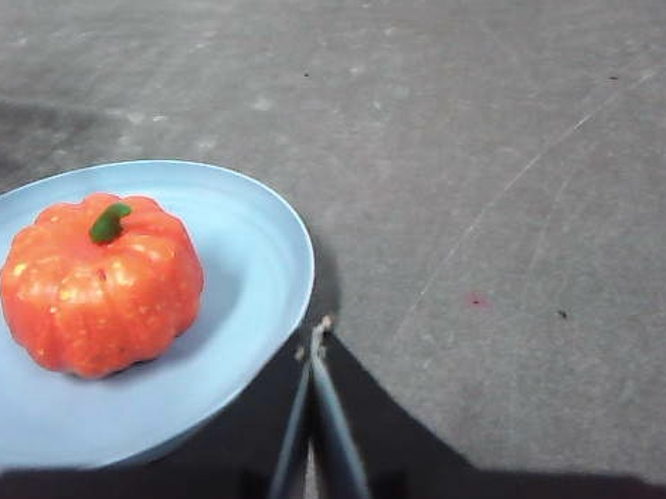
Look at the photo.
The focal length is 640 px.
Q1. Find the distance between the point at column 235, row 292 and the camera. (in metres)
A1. 0.306 metres

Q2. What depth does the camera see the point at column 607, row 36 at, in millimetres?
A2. 515 millimetres

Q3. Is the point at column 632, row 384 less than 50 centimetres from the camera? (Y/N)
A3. Y

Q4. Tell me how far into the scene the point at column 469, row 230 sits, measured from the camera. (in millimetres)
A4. 337 millimetres

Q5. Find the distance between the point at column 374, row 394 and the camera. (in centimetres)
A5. 10.1 centimetres

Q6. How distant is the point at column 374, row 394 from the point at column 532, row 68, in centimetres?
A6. 43.5 centimetres

